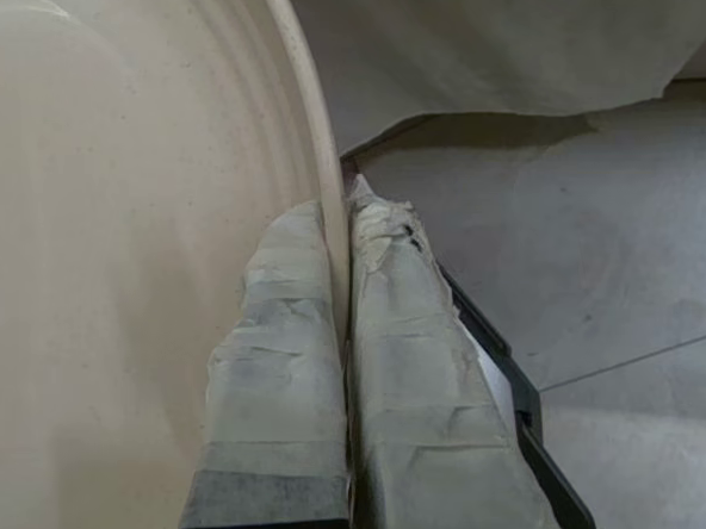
The surface at (217,266) appears at a camera distance of 16.0 centimetres.
The surface at (431,61) appears at a camera distance of 59.0 centimetres.
The surface at (165,474) appears at a camera distance of 16.4 centimetres.
The surface at (617,373) appears at a camera distance of 84.7 centimetres.
The surface at (116,43) appears at a camera distance of 16.4 centimetres.
The surface at (532,271) appears at a camera distance of 87.4 centimetres.
The distance from the surface at (217,266) to the surface at (431,61) is 46.4 centimetres.
